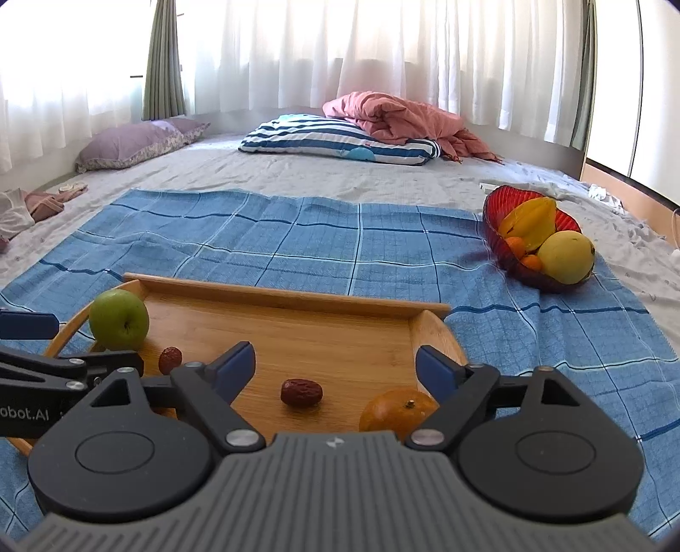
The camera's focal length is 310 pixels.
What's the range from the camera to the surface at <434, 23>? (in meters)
1.146 meters
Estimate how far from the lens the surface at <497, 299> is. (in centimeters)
34.9 centimeters
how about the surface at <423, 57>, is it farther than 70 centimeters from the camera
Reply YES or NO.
YES
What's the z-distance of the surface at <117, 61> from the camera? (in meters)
1.019 meters
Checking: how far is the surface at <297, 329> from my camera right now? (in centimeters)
29.7 centimeters
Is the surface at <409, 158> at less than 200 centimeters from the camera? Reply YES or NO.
YES
